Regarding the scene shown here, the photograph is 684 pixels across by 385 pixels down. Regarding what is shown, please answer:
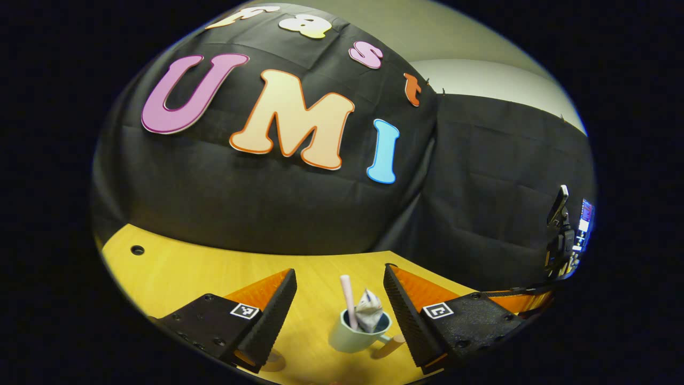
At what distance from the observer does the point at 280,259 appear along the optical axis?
1.599ft

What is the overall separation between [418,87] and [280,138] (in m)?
0.85

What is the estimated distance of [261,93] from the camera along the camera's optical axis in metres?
0.35

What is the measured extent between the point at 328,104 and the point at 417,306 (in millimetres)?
589

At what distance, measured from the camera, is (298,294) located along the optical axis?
13.36 inches

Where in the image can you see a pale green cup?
(352, 337)

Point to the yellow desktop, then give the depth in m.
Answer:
[214,267], 0.309 m

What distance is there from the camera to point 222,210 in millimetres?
377

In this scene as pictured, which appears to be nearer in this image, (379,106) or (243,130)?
(243,130)

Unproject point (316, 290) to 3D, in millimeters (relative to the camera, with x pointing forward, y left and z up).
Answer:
(378, 68, -272)

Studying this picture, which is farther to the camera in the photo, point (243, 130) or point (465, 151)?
point (465, 151)

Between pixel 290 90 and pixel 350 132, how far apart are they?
0.26m

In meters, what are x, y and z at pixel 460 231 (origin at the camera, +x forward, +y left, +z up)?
(0.691, -0.588, -0.190)

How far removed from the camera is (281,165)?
1.488 feet

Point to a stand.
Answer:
(561, 230)

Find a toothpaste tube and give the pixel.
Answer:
(368,311)

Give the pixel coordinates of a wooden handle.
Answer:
(393,345)

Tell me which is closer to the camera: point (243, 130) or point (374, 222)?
point (243, 130)

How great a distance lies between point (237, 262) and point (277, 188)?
0.894 feet

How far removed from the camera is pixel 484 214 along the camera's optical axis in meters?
0.61

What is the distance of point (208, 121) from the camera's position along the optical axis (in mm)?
296

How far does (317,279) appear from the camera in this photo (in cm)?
43.3

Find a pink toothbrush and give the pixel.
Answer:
(347,294)
